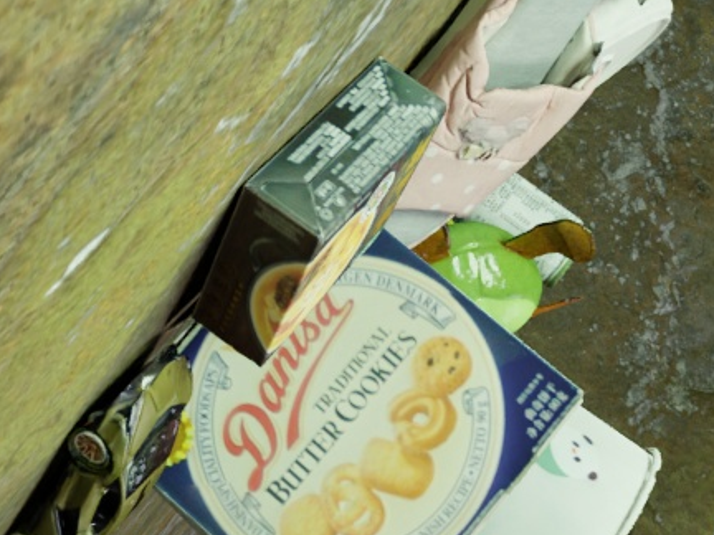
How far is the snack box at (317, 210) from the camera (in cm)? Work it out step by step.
Edges: (418, 83), (205, 329)
Real size ~ 15.2 cm
Size in pixels = sqrt((418 - 205)**2 + (329 - 83)**2) = 325 px
Focal length ~ 1520 px
Depth = focal length * real size / size in pixels = 1520 * 15.2 / 325 = 71.1 cm
